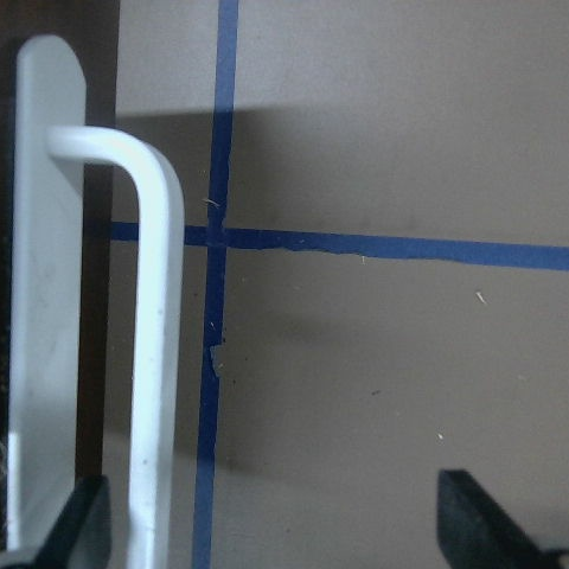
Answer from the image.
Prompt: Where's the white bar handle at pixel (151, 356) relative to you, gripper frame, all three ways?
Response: That's 1.2 in left, 1.8 in up and 1.1 in back.

